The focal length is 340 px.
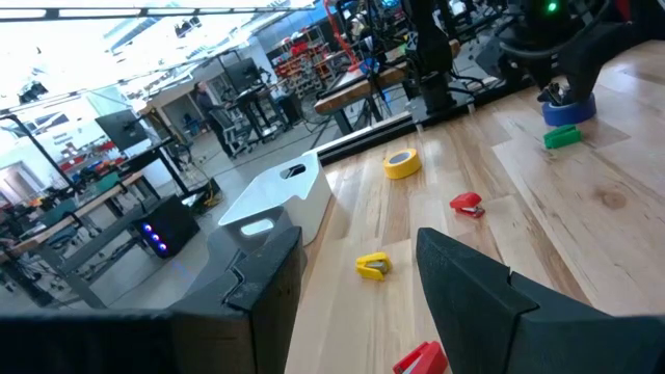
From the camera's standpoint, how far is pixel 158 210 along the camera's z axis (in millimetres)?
3368

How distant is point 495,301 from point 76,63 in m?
5.256

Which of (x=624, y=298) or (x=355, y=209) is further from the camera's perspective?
(x=355, y=209)

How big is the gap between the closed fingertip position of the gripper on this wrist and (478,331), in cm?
4.4

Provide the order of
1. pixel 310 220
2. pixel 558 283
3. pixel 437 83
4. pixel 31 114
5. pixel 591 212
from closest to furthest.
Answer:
1. pixel 558 283
2. pixel 591 212
3. pixel 310 220
4. pixel 437 83
5. pixel 31 114

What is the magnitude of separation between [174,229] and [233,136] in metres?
2.093

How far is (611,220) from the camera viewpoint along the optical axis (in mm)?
300

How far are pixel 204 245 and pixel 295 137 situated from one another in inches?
83.79

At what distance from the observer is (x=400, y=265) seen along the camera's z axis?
1.254ft

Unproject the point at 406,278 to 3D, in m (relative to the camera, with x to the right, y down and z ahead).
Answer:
(0.076, 0.094, 0.358)

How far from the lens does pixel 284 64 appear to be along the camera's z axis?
16.500ft

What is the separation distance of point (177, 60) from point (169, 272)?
321.5 centimetres

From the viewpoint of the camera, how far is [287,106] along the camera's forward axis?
5.159 meters

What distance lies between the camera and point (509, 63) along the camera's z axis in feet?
1.381

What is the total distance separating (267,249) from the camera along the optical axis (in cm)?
8.7

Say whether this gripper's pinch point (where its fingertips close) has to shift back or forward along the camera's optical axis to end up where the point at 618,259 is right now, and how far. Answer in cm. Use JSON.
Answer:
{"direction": "forward", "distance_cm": 15.6}

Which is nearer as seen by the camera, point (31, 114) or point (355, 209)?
point (355, 209)

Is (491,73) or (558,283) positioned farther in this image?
(491,73)

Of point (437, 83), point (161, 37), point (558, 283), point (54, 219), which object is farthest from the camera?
point (161, 37)

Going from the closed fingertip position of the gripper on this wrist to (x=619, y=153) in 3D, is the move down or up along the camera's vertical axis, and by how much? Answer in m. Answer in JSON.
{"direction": "up", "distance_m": 0.061}

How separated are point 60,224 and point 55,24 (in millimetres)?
2476

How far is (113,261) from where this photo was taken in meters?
3.337

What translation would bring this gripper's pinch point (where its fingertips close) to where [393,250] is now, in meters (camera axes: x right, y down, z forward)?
(0.061, 0.054, 0.301)

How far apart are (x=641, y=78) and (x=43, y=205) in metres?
3.999

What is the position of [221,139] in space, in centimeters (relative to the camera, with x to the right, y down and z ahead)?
(-171.4, -77.2, 509.0)

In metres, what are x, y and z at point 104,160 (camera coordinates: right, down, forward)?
(-2.504, -0.328, 3.621)

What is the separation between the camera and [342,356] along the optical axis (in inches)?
12.16
